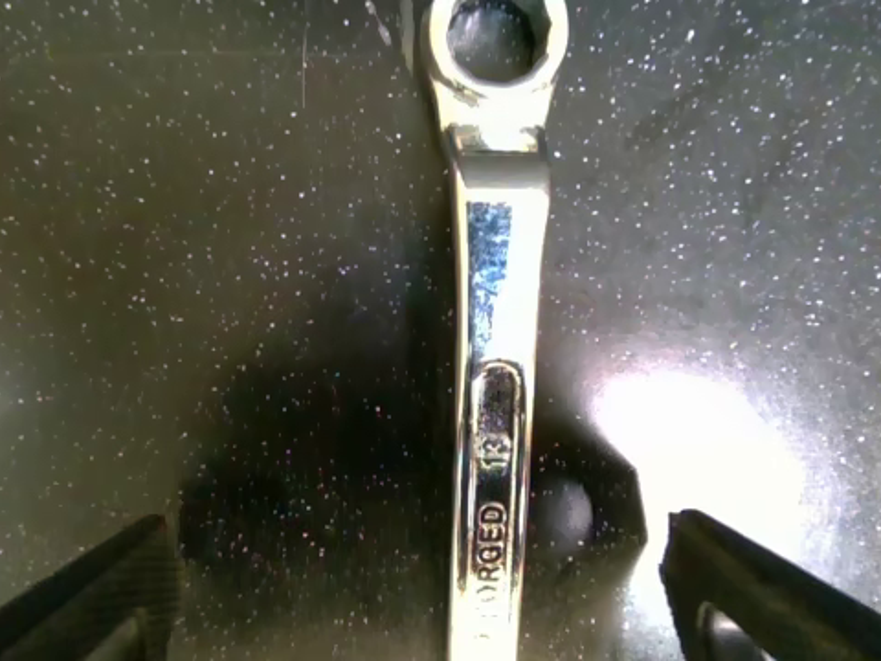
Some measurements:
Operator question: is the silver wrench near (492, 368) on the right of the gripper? Yep.
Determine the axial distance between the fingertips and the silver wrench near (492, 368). 1.4 centimetres.
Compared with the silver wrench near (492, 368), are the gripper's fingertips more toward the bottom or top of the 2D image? Bottom.
